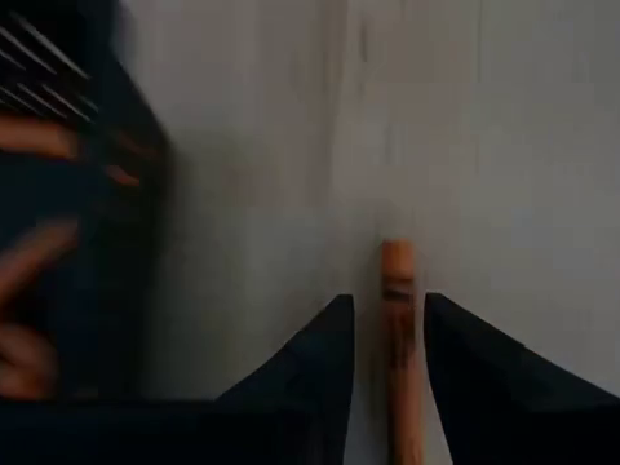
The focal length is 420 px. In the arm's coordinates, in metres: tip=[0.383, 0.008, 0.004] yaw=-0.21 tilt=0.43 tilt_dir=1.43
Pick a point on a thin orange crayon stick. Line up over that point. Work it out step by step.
Thin orange crayon stick: pixel (398, 324)
Spot straight below the gripper: (391, 305)
Offset right in the picture ≈ 0.002 m
Offset up in the picture ≈ -0.005 m
Picture right, in the arm's axes = (cos(yaw), sin(yaw)) = (cos(-0.21), sin(-0.21)) = (0.978, -0.208)
Picture up, in the arm's axes = (-sin(yaw), cos(yaw)) = (0.208, 0.978)
Move = offset right × picture right + offset up × picture up = 0.002 × (0.978, -0.208) + (-0.005) × (0.208, 0.978) = (0.001, -0.005) m
New position = tip + move = (0.383, 0.008) + (0.001, -0.005) = (0.384, 0.003) m
Distance to move = √(0.001² + (-0.005)²) = 0.005 m
Lined up before moving (within 0.02 m)? 0.005 < 0.02, so yes
